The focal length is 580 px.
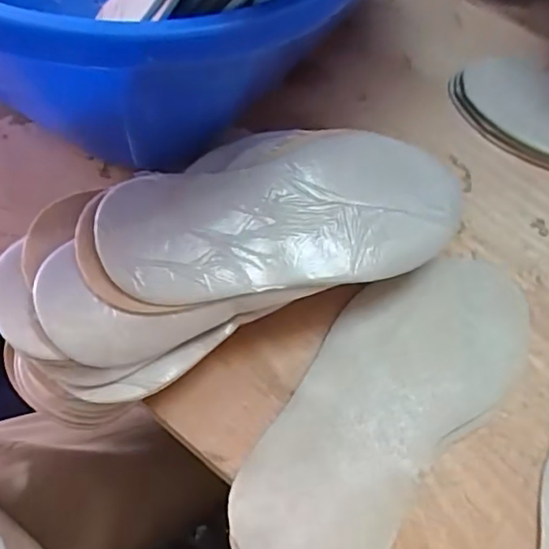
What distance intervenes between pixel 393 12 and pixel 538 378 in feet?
1.165

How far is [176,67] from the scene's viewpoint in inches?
10.12

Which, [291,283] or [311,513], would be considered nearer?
[311,513]

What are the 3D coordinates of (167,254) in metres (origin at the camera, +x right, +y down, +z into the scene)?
(-0.056, -0.010, 0.302)

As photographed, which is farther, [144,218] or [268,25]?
[144,218]

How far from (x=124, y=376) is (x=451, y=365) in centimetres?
18.9

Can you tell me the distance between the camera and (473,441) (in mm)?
325

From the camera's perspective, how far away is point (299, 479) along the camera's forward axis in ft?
0.978

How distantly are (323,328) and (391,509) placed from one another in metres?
0.108

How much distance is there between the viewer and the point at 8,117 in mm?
415

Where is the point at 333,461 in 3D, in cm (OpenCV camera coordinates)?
(3.1, 9.9, 30.5)

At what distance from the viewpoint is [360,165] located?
0.359 metres

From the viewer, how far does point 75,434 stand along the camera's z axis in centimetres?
45.0

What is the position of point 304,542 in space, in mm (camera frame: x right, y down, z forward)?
(15, 131, 279)

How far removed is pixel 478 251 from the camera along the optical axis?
407mm

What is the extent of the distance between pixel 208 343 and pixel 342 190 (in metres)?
0.121

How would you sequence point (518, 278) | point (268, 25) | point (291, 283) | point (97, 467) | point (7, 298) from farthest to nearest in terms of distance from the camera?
point (97, 467), point (518, 278), point (291, 283), point (7, 298), point (268, 25)

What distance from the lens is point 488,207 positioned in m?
0.430

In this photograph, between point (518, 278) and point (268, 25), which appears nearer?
point (268, 25)

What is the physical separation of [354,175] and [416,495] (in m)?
0.184

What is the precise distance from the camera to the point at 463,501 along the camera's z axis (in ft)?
1.013

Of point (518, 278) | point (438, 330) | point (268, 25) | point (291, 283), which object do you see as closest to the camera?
point (268, 25)

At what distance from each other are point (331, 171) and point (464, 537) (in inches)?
8.39
